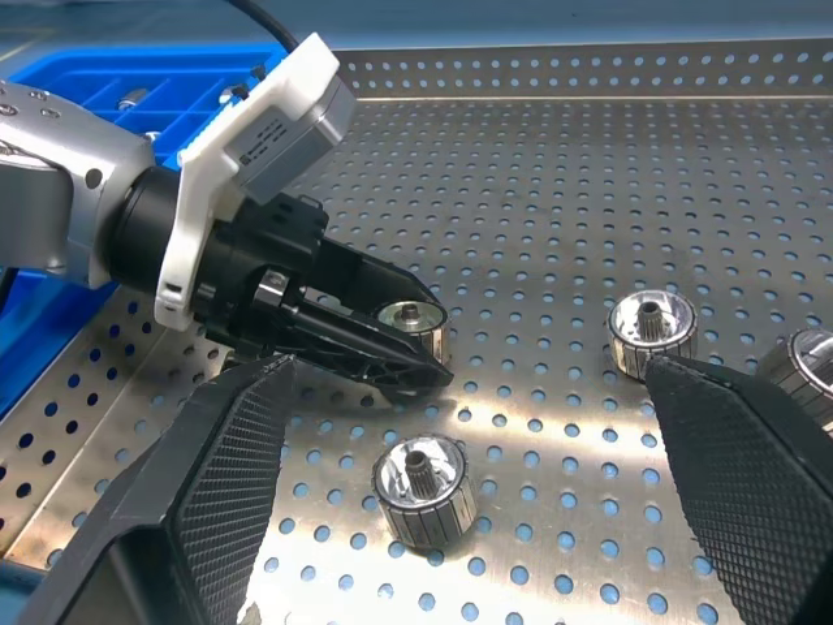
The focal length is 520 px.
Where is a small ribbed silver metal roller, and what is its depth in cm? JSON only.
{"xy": [421, 481], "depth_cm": 19.0}
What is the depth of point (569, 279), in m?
0.298
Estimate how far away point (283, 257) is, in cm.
20.8
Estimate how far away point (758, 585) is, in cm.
7.0
